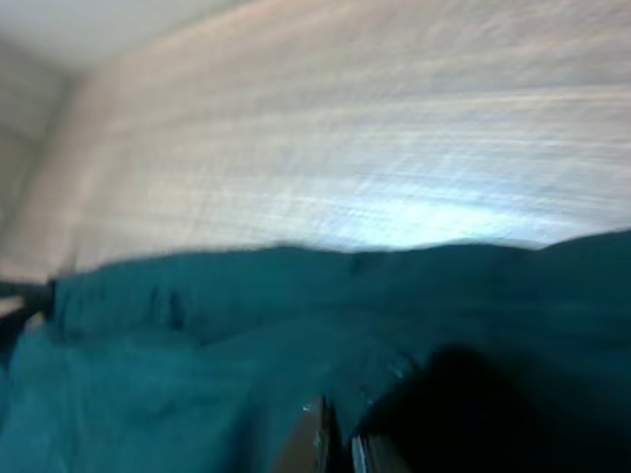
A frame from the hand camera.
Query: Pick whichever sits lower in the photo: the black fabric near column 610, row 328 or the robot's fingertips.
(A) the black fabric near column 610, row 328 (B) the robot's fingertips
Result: (B)
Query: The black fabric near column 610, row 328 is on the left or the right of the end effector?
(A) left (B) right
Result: (B)
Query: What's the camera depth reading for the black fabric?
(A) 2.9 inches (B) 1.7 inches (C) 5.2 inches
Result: (C)
